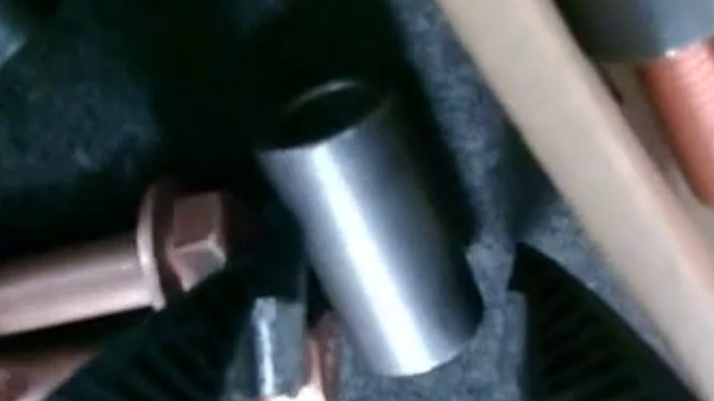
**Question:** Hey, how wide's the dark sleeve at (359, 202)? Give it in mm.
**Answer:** Roughly 18 mm.

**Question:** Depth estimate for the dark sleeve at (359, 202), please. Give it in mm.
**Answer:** Roughly 119 mm.

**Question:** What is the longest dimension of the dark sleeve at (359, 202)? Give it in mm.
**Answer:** Roughly 40 mm.

